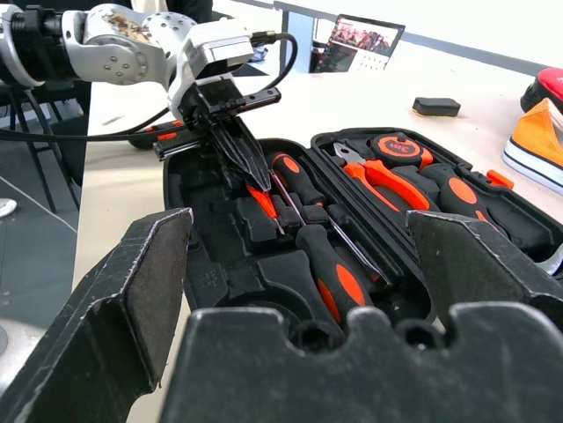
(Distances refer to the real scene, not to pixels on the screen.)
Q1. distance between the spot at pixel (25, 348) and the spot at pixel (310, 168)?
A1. 33.3 cm

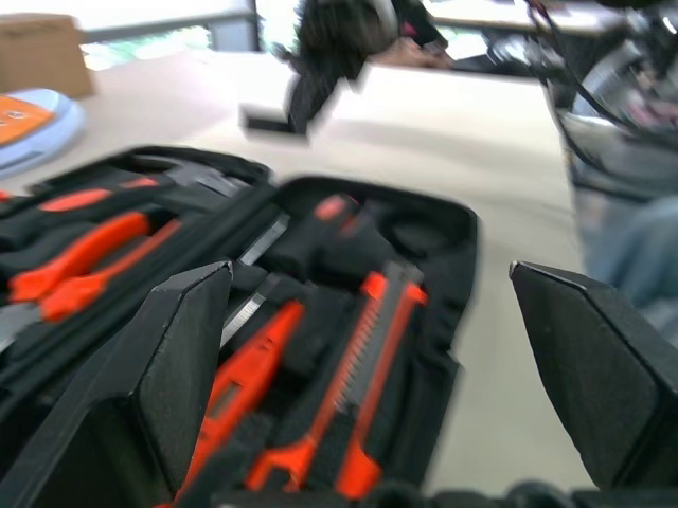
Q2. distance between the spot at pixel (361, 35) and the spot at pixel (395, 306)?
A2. 18.4 cm

